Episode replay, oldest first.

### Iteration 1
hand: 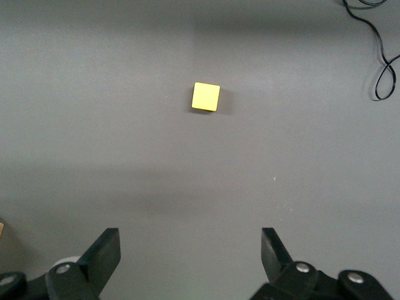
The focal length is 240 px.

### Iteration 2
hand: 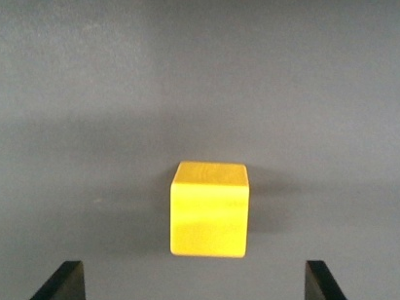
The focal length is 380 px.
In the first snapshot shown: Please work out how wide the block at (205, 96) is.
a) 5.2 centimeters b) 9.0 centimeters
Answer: a)
